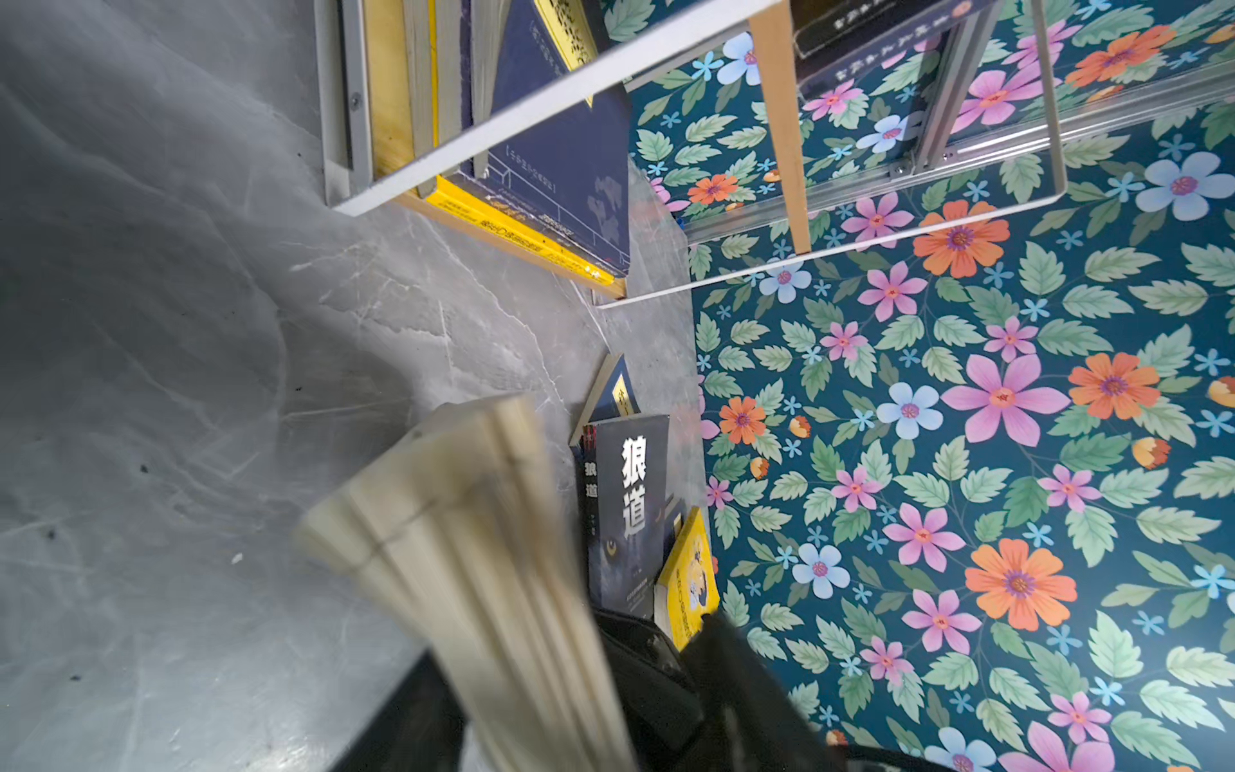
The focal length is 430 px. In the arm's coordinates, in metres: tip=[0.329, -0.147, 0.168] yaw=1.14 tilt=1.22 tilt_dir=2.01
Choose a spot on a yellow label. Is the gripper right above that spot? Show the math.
Yellow label: at (452, 199)
Spot straight below the gripper: (231, 606)
Error right in the picture ≈ 0.030 m
Error up in the picture ≈ 0.178 m
Picture right, in the arm's axes = (cos(yaw), sin(yaw)) = (cos(1.14), sin(1.14)) = (0.418, 0.909)
Picture up, in the arm's axes = (-sin(yaw), cos(yaw)) = (-0.909, 0.418)
Move = error right × picture right + error up × picture up = 0.030 × (0.418, 0.909) + 0.178 × (-0.909, 0.418) = (-0.149, 0.102) m
Goal = tip + move = (0.329, -0.147) + (-0.149, 0.102) = (0.180, -0.045) m
Length of the move = √((-0.149)² + 0.102²) = 0.181 m
Lined up (within 0.02 m)? 0.181 ≥ 0.02, so no
